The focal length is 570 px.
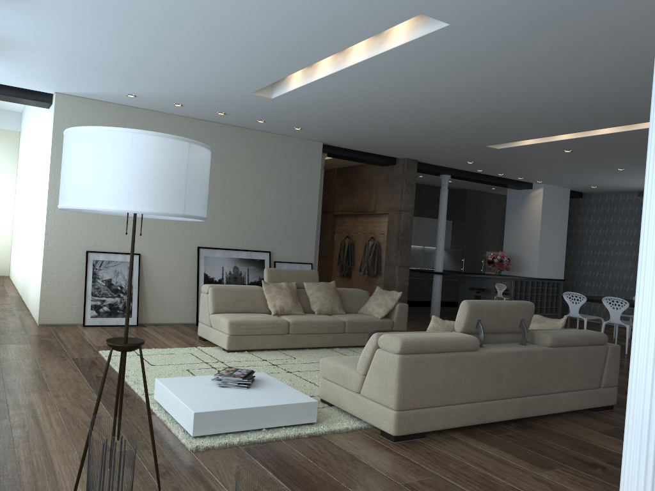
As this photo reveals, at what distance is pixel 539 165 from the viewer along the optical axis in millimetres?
10121

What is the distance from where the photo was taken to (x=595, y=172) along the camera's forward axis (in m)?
10.4

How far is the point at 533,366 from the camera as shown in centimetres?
447

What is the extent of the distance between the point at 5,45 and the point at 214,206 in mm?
3532

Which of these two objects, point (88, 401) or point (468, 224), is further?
point (468, 224)

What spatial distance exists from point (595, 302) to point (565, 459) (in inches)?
257

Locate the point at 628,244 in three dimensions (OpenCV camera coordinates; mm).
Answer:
(6653, -21, 12539)

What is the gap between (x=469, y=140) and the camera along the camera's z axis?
8363 millimetres

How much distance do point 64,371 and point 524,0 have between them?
4.73 metres

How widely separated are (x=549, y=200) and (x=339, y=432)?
10101mm

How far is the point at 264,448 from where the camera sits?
3.51m

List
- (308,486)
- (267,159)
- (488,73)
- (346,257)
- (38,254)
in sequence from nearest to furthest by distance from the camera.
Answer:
(308,486) → (488,73) → (38,254) → (267,159) → (346,257)

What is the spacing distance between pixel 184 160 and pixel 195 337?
4.97m

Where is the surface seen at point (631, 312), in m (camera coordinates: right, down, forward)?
(6.64, 1.47, 12.38)

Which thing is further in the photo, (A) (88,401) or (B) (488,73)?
(B) (488,73)

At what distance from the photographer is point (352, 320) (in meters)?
7.16

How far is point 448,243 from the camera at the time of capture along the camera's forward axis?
14.6 meters

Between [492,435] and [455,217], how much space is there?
35.8 ft

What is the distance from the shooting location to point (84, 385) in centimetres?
461

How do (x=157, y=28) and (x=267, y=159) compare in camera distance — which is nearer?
(x=157, y=28)

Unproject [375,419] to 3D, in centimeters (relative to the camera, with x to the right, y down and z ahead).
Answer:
(33, 121, 393)

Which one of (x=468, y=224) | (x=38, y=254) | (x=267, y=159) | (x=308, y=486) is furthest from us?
(x=468, y=224)

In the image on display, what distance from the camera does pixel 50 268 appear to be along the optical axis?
7.31 meters
